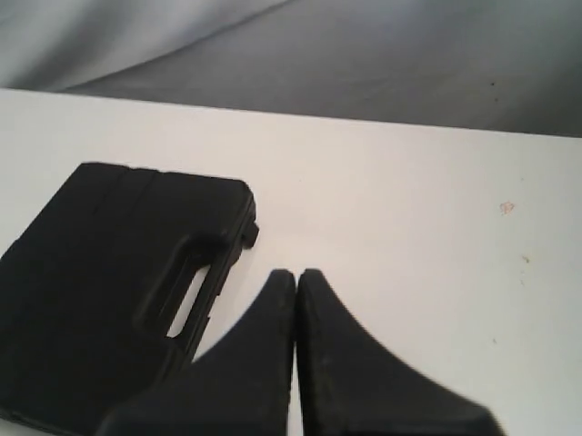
side-to-side offset of the case at (101, 272) from fingertips

left 17.8cm

How far does the camera sit from the case at (101, 272)?

42.9cm

